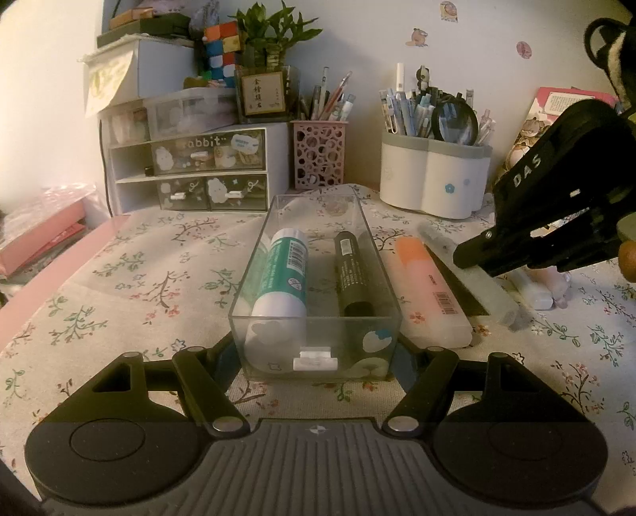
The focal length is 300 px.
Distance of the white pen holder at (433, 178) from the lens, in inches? Looks like 11.8 inches.
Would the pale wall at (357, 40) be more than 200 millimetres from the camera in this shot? Yes.
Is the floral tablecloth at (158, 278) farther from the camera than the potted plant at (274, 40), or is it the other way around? The potted plant is further.
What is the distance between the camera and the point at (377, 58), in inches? Maybe 13.8 inches.
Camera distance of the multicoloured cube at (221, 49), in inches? The depth is 12.0 inches.
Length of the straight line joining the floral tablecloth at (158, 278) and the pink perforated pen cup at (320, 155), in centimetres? Somewhere around 26.3 centimetres.
